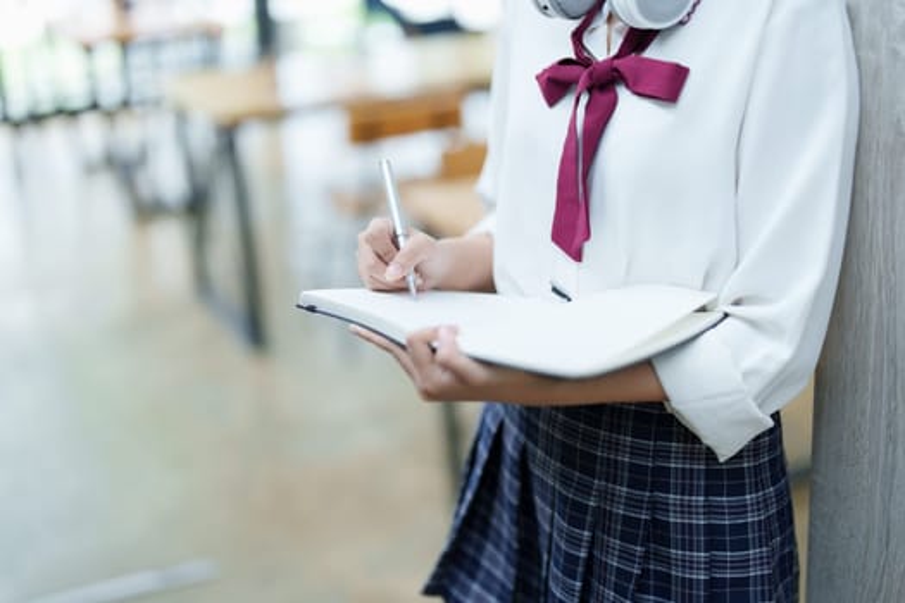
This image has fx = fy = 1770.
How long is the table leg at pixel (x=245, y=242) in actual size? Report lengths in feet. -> Best guess, 2.0 feet.
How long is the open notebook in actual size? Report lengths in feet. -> Best guess, 1.3 feet.
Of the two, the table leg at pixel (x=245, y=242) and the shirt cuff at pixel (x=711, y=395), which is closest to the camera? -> I'd say the shirt cuff.
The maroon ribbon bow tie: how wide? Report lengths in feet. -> Close to 0.4 feet.
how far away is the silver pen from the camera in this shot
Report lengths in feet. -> Looks like 6.0 feet.
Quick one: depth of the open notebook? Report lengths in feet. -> Around 5.4 feet.
